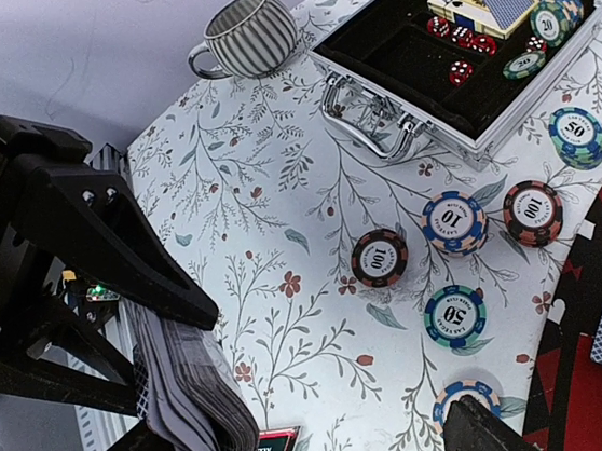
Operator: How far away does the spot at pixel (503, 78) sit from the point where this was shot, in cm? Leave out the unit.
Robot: 24.8
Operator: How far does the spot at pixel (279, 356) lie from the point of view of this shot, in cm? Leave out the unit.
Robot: 25.4
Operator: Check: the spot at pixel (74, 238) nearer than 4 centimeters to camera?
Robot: No
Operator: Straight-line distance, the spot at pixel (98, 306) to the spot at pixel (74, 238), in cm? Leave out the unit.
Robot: 31.2
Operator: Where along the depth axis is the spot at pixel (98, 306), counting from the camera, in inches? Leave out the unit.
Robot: 14.1
